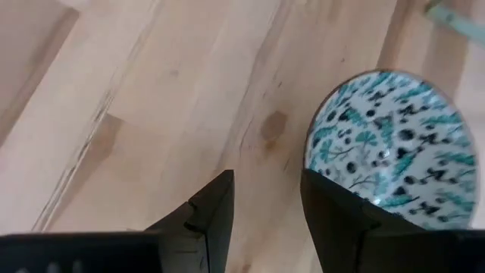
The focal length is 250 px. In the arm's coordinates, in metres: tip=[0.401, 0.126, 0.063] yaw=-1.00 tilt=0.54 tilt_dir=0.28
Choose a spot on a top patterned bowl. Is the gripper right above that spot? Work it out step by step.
Top patterned bowl: pixel (389, 142)
Going straight down, the gripper lands at: (244, 177)
Gap right in the picture ~ 0.107 m
Gap up in the picture ~ 0.025 m
Picture right, in the arm's axes = (cos(yaw), sin(yaw)) = (cos(-1.00), sin(-1.00)) = (0.540, -0.841)
Picture up, in the arm's axes = (-sin(yaw), cos(yaw)) = (0.841, 0.540)
Move = gap right * picture right + gap up * picture up = 0.107 * (0.540, -0.841) + 0.025 * (0.841, 0.540) = (0.079, -0.076) m
New position = tip + move = (0.401, 0.126) + (0.079, -0.076) = (0.480, 0.050) m
Length of the move = sqrt(0.079**2 + (-0.076)**2) = 0.110 m
Lined up (within 0.02 m)? 0.110 >= 0.02, so no
